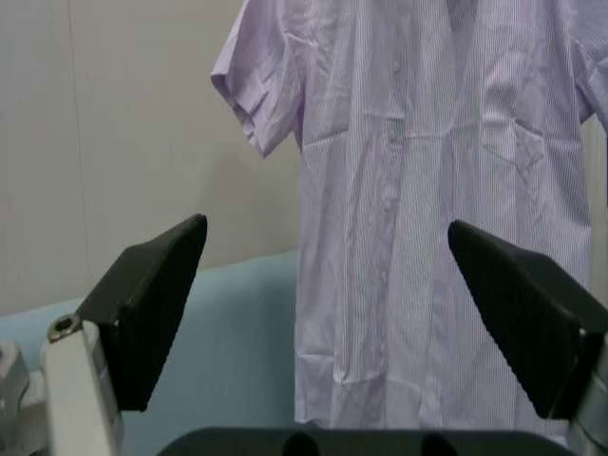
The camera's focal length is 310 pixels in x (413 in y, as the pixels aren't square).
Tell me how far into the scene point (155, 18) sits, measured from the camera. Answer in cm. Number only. 63.0
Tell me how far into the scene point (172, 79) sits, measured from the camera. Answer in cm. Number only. 64.9
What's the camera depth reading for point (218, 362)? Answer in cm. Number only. 61.6
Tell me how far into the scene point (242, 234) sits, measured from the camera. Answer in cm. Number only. 77.7
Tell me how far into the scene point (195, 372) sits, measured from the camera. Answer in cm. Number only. 58.6
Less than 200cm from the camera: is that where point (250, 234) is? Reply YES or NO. YES.
